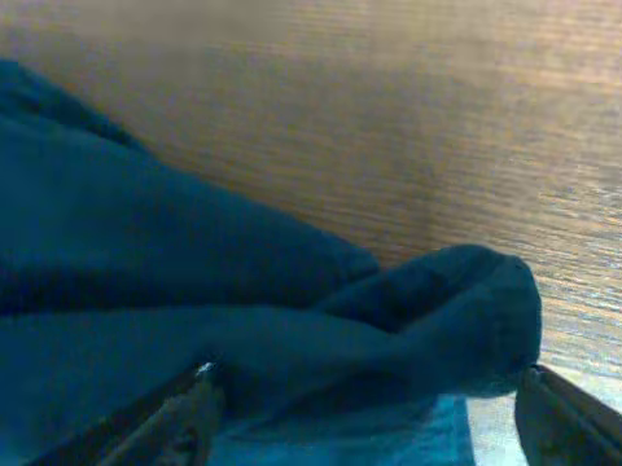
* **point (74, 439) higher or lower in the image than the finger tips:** lower
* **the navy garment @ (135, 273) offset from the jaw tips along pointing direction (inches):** 2.5
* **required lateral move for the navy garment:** left
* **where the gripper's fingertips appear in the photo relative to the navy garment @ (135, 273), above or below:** below
